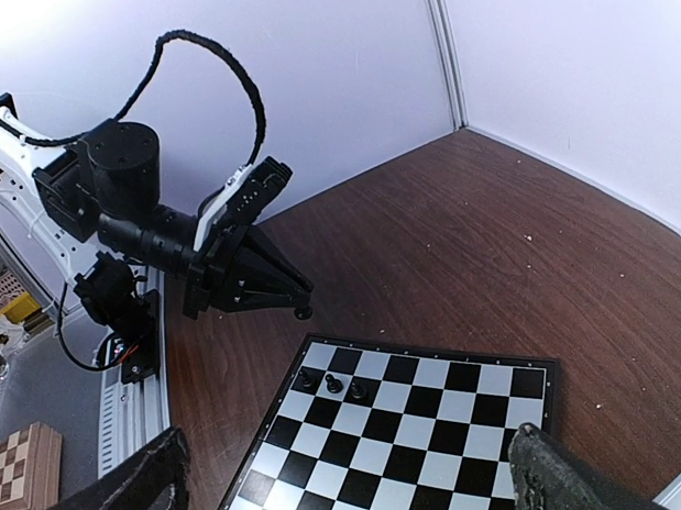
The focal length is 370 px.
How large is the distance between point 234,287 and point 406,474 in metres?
0.217

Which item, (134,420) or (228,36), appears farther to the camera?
(228,36)

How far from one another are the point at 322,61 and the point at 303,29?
7.4 centimetres

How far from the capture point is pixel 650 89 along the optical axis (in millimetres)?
343

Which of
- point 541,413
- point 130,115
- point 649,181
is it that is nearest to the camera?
point 541,413

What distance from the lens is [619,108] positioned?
0.408m

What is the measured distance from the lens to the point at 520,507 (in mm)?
79

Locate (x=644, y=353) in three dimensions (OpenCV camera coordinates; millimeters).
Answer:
(312, 102, 286)

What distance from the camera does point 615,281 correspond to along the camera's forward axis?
361 millimetres

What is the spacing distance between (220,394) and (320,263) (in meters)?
0.239

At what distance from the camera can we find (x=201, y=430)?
38.4cm

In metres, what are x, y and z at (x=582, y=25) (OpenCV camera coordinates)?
(0.352, -0.335, 0.392)

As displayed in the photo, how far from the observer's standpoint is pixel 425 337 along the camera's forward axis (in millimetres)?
400

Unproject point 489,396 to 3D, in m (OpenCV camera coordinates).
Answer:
(0.136, 0.129, 0.307)

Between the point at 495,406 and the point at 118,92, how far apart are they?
0.706 m

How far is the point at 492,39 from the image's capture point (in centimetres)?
58.1

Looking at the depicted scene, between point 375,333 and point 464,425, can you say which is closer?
point 464,425

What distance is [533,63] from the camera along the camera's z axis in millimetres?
525

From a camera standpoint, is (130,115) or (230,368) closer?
(230,368)

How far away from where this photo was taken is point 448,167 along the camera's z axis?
0.655 meters

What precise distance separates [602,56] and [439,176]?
0.351 meters

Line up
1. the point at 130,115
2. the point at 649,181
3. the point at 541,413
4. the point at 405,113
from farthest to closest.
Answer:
1. the point at 405,113
2. the point at 130,115
3. the point at 649,181
4. the point at 541,413

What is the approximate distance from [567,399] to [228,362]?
1.296 ft
